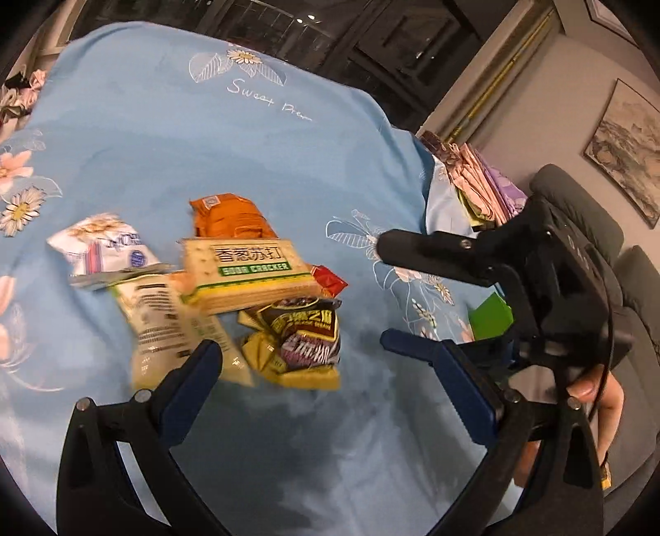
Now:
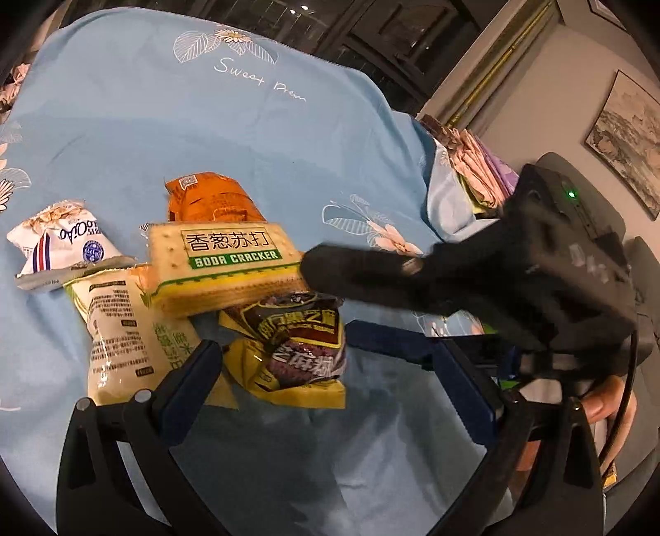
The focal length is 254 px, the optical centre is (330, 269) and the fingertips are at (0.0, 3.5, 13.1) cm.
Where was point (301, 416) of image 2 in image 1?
[304, 401]
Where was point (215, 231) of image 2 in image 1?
[238, 246]
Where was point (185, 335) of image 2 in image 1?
[215, 327]
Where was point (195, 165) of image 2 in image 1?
[213, 185]
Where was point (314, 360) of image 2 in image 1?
[314, 349]
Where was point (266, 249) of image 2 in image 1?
[279, 261]
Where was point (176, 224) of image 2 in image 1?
[205, 239]
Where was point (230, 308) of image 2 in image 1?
[249, 308]
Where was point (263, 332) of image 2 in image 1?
[275, 327]
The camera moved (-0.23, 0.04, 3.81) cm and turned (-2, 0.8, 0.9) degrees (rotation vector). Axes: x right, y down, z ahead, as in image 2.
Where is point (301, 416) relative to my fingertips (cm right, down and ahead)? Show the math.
Same point in image 1: (304, 401)
Lens distortion: too large to triangulate
Estimated depth ≈ 12.2 cm
Right of the camera ≈ -1.6 cm
Down from the camera ≈ 8.1 cm
From the fingertips = (right, down, depth) - fingertips = (-1.6, 8.1, 12.2) - (0.0, 3.5, 13.1) = (-1.6, 4.6, -0.9) cm
Between the fingers? no
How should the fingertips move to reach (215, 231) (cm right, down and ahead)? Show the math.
Same point in image 1: (238, 246)
Lens distortion: too large to triangulate
Estimated depth ≈ 14.8 cm
Right of the camera ≈ -7.3 cm
Down from the camera ≈ -2.4 cm
From the fingertips = (right, down, depth) - fingertips = (-7.3, -2.4, 14.8) - (0.0, 3.5, 13.1) = (-7.3, -5.9, 1.7) cm
Between the fingers? no
